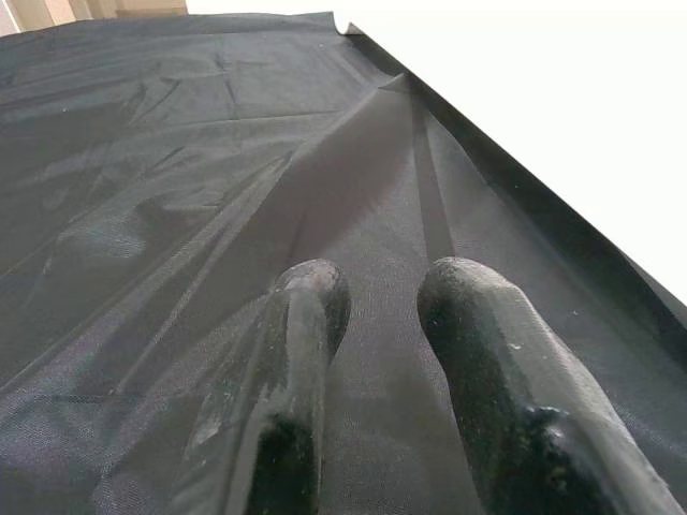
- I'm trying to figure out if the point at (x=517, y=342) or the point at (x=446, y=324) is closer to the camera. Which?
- The point at (x=517, y=342) is closer.
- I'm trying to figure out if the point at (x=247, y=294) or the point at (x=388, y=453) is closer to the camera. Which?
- The point at (x=388, y=453) is closer.
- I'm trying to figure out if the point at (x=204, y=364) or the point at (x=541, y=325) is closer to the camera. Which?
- The point at (x=541, y=325) is closer.
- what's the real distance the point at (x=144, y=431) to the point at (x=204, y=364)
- Close to 2.8 centimeters.
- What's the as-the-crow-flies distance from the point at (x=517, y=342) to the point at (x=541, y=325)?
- It's about 0.7 centimeters.
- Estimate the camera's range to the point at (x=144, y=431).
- 13.4 centimeters from the camera.
